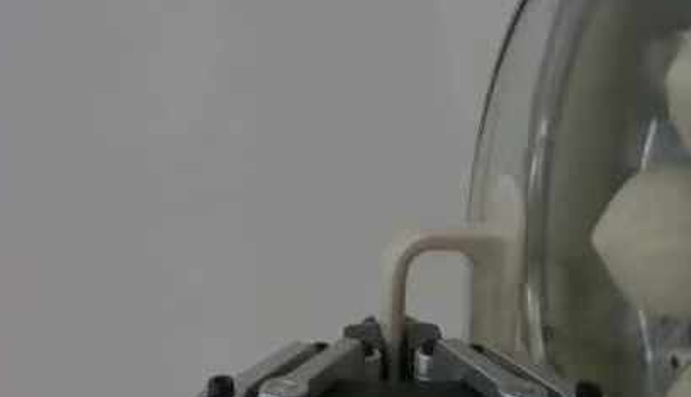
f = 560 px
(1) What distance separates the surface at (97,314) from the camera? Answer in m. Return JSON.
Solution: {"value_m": 0.510}
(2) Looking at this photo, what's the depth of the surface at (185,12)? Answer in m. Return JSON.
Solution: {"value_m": 0.495}
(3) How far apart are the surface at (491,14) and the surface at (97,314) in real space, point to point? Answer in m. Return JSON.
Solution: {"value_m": 0.441}
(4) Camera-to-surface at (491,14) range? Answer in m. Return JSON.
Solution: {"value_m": 0.483}
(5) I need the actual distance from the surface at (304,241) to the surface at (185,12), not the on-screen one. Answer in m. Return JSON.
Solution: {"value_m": 0.228}
